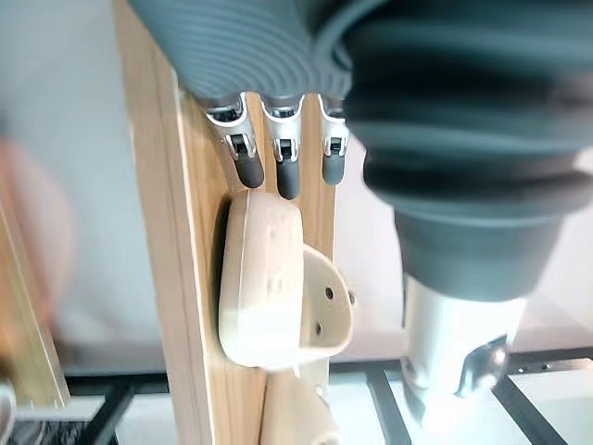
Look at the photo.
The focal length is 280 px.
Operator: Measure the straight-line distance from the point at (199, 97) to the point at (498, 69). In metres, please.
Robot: 0.071
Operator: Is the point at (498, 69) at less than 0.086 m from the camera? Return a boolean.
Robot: true
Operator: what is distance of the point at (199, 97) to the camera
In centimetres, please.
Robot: 7.9
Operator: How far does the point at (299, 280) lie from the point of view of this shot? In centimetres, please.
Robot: 12.3
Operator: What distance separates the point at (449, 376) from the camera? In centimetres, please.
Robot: 6.5
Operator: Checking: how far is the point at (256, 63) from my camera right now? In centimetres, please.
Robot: 6.5
